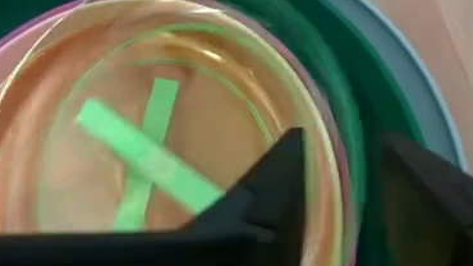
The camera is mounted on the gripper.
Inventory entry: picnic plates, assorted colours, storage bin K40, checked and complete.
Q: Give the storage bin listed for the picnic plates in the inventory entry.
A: The picnic plates are listed in storage bin K40.
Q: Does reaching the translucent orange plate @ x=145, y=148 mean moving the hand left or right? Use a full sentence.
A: To bring the tool in line with the translucent orange plate @ x=145, y=148, nudge it left.
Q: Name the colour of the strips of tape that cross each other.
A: The crossed strips are light green.
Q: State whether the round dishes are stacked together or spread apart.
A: The round dishes are stacked together.
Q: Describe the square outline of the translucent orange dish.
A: The translucent orange dish isn't square; its outline is round.
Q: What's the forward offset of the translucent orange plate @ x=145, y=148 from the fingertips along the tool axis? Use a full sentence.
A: The axial distance from the jaws to the translucent orange plate @ x=145, y=148 is 0.057 m.
